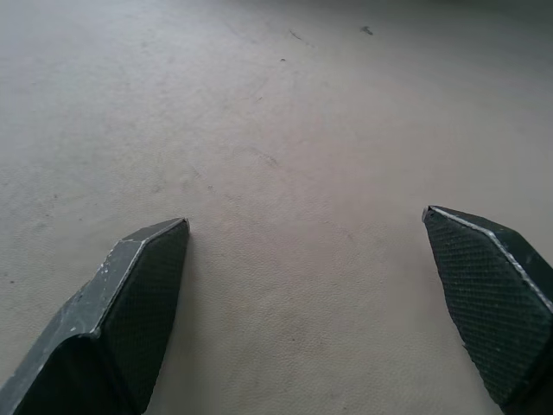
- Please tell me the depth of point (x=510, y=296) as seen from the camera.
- ~6.6 cm
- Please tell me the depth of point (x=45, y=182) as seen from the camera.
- ~11.2 cm
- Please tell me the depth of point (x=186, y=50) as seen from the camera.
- ~15.9 cm
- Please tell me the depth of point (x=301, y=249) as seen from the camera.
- ~10.6 cm
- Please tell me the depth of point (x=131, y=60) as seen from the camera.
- ~15.2 cm
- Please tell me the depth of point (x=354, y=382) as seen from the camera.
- ~8.5 cm
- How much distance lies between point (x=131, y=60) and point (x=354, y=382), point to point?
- ~15.5 cm
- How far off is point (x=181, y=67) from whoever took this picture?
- ~15.2 cm
